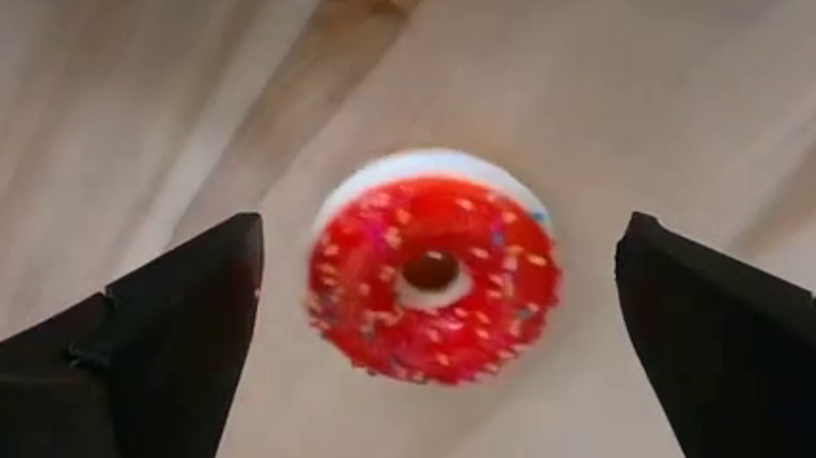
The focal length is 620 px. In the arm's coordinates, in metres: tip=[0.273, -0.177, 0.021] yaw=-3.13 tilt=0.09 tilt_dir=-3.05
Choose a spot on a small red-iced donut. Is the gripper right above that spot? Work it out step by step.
Small red-iced donut: at (429, 271)
Spot straight below the gripper: (448, 246)
Offset right in the picture ≈ -0.002 m
Offset up in the picture ≈ -0.008 m
Picture right, in the arm's axes = (cos(yaw), sin(yaw)) = (cos(-3.13), sin(-3.13)) = (-1.000, -0.012)
Picture up, in the arm's axes = (-sin(yaw), cos(yaw)) = (0.012, -1.000)
Move = offset right * picture right + offset up * picture up = -0.002 * (-1.000, -0.012) + (-0.008) * (0.012, -1.000) = (0.002, 0.008) m
Goal = tip + move = (0.273, -0.177) + (0.002, 0.008) = (0.275, -0.169) m
Distance to move = sqrt(0.002^2 + 0.008^2) = 0.008 m
Lined up (within 0.02 m)? 0.008 < 0.02, so yes
